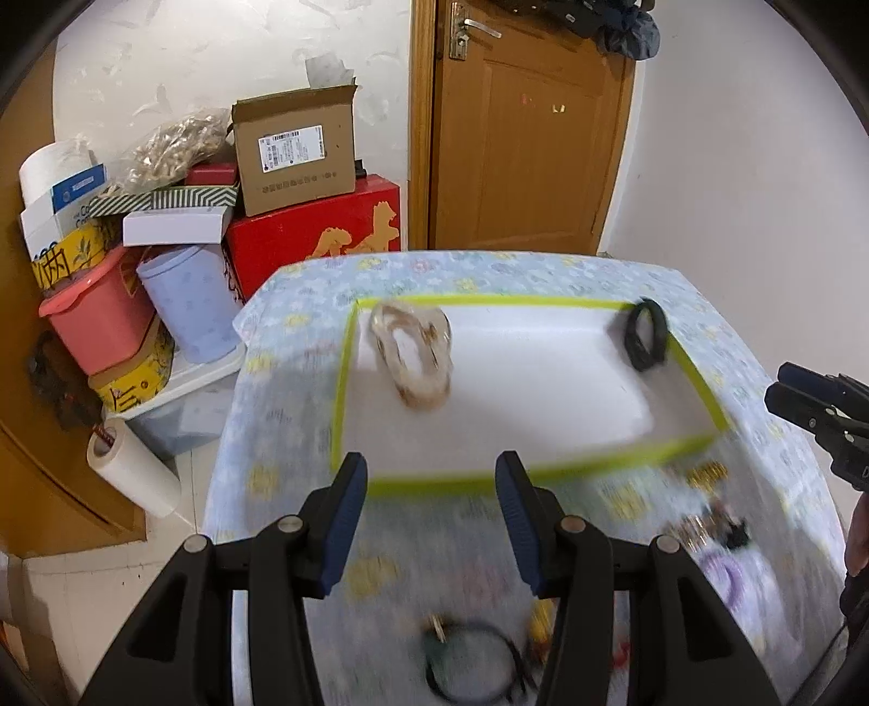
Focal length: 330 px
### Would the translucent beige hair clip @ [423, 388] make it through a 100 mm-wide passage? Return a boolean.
true

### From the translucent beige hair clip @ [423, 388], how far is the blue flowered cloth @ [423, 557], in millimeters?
~97 mm

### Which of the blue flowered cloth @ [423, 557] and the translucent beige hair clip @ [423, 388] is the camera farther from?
The farther one is the translucent beige hair clip.

